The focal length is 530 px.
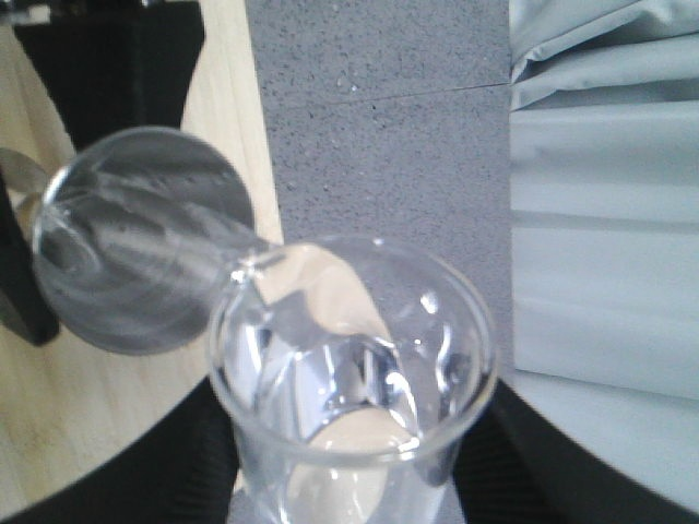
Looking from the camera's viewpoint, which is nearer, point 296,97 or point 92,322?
point 92,322

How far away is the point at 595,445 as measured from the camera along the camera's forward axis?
1.896 ft

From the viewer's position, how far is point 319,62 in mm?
343

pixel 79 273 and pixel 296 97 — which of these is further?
pixel 296 97

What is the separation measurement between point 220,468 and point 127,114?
0.08 m

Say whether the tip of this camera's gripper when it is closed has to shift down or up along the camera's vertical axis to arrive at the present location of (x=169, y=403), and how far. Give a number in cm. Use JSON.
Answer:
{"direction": "down", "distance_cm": 4.5}

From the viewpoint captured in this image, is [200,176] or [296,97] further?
[296,97]

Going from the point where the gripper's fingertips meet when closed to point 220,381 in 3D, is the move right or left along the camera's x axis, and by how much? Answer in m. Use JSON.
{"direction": "left", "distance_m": 0.025}

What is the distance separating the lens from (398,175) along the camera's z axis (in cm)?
41.8

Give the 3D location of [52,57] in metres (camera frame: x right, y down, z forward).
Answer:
(-0.071, -0.046, 0.127)

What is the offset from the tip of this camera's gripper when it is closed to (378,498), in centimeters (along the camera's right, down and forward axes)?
(0.4, 1.9, -0.7)

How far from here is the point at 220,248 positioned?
0.11 m

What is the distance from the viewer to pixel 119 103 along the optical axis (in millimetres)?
121

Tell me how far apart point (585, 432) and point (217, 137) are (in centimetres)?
51.6

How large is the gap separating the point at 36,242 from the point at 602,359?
56.0 centimetres

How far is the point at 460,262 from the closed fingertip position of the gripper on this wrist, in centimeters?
40.2

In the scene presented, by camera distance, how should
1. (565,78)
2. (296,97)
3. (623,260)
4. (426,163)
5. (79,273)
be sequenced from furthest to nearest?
(623,260), (565,78), (426,163), (296,97), (79,273)

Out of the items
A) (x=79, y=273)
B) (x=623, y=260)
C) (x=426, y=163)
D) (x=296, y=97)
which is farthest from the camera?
(x=623, y=260)

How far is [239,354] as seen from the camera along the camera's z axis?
0.10m

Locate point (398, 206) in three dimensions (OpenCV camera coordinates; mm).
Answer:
(35, -35, 423)

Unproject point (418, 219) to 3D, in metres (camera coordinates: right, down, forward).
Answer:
(0.054, -0.026, 0.446)

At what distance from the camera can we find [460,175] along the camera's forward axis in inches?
19.20

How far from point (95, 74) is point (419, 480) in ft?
0.37

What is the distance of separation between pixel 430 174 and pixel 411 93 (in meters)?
0.07

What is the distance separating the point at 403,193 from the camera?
426mm

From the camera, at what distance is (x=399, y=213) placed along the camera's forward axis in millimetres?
425

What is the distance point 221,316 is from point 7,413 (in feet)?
0.56
